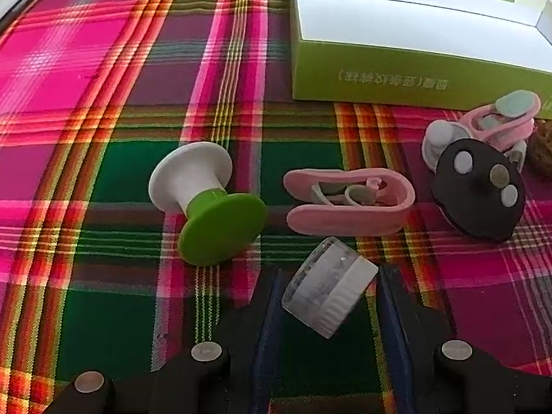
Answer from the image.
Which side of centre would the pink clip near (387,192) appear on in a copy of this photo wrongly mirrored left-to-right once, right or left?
left
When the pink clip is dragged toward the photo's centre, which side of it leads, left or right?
left
